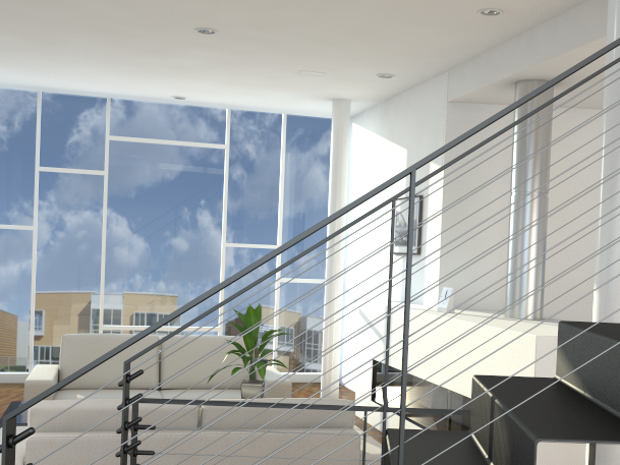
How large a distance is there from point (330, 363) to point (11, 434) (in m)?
5.54

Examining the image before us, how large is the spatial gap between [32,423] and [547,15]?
3.05 metres

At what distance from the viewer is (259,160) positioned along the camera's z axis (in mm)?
8151

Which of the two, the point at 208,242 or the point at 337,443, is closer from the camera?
the point at 337,443

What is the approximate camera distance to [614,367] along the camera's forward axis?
1.98m

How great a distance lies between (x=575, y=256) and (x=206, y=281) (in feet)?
11.3

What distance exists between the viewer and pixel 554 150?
5888 mm

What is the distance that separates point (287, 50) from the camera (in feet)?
18.5

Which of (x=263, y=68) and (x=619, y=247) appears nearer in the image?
(x=619, y=247)

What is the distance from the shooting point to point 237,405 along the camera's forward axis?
2664 mm

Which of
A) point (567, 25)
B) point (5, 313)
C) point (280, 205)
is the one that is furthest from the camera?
point (280, 205)

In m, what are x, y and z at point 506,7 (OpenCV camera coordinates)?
(0.96, -1.10, 4.41)

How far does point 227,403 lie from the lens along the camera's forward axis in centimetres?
267

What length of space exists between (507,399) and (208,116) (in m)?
6.25

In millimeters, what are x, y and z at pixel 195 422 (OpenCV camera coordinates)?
(-450, 754, 3583)

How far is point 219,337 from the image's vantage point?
249 inches

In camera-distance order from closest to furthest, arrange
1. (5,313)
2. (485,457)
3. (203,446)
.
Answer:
1. (485,457)
2. (203,446)
3. (5,313)

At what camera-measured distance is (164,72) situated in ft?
21.6

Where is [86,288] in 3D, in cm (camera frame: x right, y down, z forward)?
(-188, 48, 779)

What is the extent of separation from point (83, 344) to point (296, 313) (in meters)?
2.53

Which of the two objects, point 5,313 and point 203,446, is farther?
point 5,313

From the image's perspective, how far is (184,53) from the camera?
5.90 meters

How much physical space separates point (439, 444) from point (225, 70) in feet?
14.6
